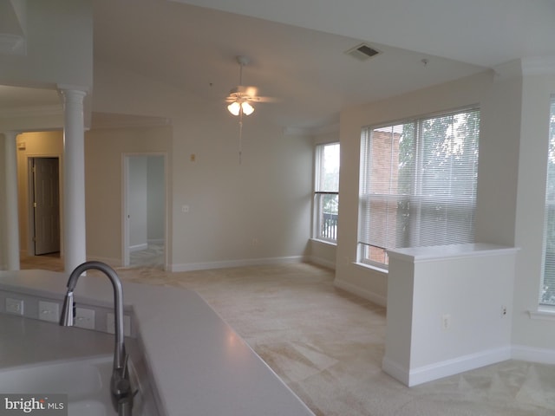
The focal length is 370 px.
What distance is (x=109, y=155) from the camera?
6.59 m

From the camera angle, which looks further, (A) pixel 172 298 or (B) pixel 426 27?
(B) pixel 426 27

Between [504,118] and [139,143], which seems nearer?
[504,118]

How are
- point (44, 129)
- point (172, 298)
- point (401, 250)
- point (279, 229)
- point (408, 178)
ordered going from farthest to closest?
point (279, 229)
point (44, 129)
point (408, 178)
point (401, 250)
point (172, 298)

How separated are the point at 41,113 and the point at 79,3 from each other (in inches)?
119

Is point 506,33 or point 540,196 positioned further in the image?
point 540,196

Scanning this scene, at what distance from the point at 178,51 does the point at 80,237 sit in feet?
8.99

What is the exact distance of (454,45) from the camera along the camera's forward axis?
2824mm

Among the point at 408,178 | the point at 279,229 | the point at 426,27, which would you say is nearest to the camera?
the point at 426,27

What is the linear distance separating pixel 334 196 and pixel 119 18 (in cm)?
443

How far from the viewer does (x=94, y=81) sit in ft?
18.3

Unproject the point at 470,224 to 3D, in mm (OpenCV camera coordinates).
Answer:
(1949, 162, 3734)

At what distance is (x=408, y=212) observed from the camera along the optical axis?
4449 mm

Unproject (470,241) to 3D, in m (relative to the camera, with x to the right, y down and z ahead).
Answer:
(1.94, 0.34, 3.72)

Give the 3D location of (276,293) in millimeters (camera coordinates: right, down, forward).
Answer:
(-19, 1218, 5273)

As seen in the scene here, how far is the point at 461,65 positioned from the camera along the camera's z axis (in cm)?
352

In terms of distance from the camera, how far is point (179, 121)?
20.5 ft

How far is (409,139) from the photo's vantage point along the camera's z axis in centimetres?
441

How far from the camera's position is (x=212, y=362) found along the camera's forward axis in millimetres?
1052

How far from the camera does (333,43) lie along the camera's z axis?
370 centimetres

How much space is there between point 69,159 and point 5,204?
3412mm

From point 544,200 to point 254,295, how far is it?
350 cm

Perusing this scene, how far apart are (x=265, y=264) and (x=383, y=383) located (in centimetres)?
438
